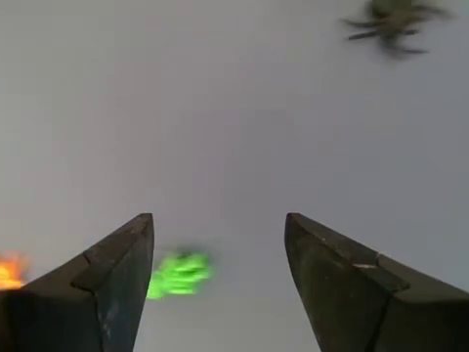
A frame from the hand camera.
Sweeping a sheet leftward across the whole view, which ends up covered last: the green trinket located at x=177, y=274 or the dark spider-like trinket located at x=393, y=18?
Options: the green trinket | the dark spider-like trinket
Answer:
the green trinket
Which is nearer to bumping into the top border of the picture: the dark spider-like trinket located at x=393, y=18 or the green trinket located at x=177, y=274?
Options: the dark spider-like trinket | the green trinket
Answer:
the dark spider-like trinket
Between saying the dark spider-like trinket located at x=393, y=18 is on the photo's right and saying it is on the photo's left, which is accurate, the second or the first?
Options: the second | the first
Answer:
the first
